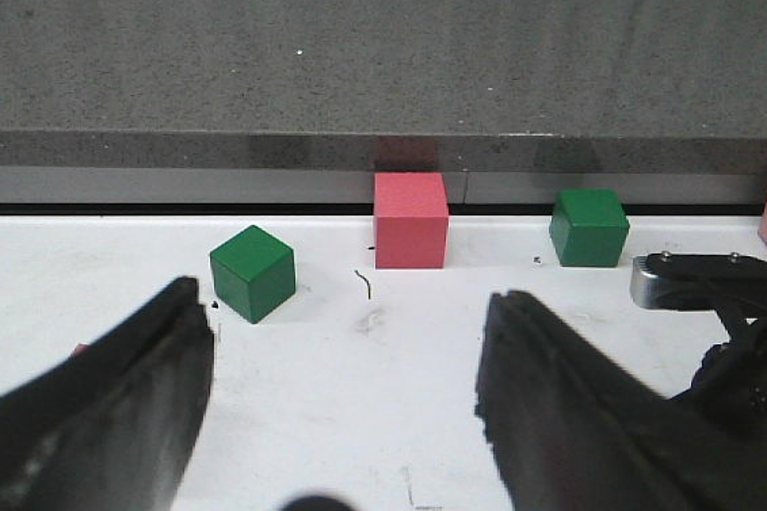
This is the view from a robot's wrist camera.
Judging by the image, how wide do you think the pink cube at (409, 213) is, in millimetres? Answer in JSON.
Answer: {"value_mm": 59}
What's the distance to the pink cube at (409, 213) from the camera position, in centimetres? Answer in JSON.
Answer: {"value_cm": 54.0}
